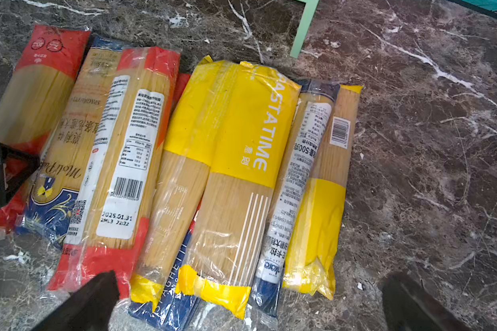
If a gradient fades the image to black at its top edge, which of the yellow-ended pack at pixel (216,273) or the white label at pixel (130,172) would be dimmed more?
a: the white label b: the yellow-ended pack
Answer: a: the white label
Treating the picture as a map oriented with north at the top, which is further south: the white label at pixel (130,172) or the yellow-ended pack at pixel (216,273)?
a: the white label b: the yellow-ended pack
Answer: b: the yellow-ended pack
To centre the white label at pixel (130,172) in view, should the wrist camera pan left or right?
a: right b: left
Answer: b: left
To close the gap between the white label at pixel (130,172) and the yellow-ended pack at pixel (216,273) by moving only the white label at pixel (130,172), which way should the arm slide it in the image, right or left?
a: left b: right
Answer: b: right
